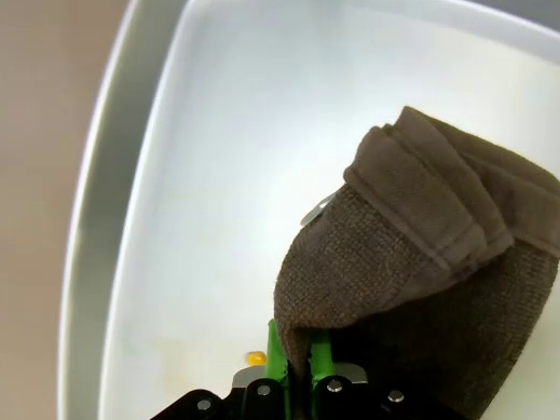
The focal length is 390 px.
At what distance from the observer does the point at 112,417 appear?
0.212 m

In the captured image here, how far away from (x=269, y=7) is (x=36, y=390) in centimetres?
31.9

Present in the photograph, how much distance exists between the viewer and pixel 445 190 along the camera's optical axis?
0.359 feet

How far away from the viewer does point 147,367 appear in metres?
0.201

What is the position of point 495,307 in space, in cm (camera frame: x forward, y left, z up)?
(11.6, -7.3, -3.2)

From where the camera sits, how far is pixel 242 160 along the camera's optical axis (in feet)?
0.589

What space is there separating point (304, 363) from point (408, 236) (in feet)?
0.162

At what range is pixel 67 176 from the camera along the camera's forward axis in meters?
0.221

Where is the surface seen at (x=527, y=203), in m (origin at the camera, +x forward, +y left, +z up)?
(0.114, -0.082, 0.003)

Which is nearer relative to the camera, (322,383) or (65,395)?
(322,383)

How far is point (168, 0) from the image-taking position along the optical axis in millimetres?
177

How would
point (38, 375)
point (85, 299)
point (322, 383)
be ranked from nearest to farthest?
1. point (322, 383)
2. point (85, 299)
3. point (38, 375)

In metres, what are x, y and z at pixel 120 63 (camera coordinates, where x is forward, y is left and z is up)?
(0.174, 0.078, 0.073)

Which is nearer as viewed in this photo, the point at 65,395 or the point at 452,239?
the point at 452,239

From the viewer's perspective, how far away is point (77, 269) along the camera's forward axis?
18.7cm

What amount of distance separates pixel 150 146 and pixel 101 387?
0.150 meters

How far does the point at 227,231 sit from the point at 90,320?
99mm

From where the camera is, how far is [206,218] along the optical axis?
186 mm

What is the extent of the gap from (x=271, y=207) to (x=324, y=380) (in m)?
0.091

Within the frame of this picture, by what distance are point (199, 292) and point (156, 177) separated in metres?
0.062

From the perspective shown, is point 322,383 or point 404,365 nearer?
point 322,383

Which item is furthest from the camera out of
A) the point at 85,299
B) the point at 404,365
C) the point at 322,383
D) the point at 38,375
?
the point at 38,375

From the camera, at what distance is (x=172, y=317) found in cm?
19.4
